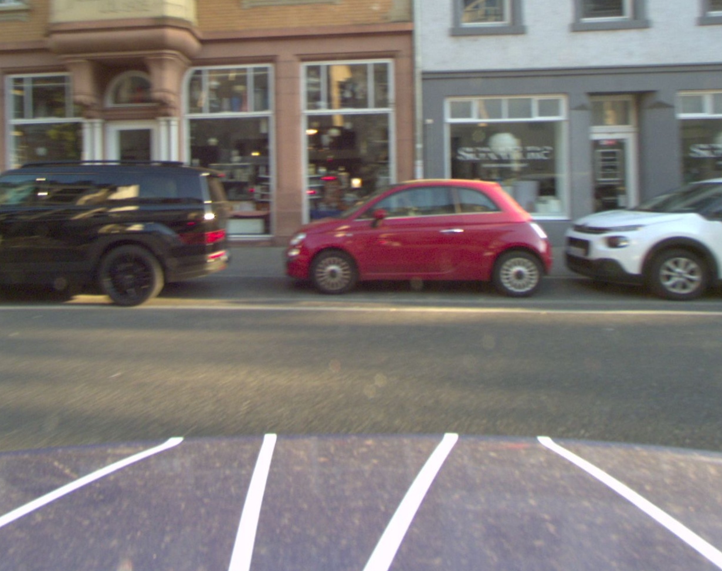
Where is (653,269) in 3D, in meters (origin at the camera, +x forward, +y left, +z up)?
(7.13, -3.40, 0.27)

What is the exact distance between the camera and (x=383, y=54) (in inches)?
407

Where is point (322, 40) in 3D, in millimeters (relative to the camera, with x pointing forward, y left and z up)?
(10358, 772, 5017)

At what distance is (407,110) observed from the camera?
10657 millimetres

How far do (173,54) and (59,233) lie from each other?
5.08m

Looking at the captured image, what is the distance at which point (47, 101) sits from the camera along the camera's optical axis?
12.1m

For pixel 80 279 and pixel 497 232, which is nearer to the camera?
pixel 80 279

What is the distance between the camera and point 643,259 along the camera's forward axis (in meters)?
7.08

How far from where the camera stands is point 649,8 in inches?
413

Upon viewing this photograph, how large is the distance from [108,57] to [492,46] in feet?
24.9

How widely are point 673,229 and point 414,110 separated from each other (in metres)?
5.15

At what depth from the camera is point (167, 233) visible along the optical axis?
5.97m

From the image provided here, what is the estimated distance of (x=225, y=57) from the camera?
10.1 meters

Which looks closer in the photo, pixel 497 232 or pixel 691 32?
pixel 497 232

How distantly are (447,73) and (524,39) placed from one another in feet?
5.21

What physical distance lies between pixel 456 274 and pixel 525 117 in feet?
17.9

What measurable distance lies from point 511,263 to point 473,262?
453 millimetres

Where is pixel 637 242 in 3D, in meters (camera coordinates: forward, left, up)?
(7.18, -3.28, 0.60)

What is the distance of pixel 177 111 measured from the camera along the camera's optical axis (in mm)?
10210

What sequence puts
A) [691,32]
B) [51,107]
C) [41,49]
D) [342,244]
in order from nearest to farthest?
[342,244]
[41,49]
[691,32]
[51,107]

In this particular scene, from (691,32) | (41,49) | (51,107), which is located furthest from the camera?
(51,107)

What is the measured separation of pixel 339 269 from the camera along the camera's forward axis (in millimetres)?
7028

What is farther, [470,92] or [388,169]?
[388,169]
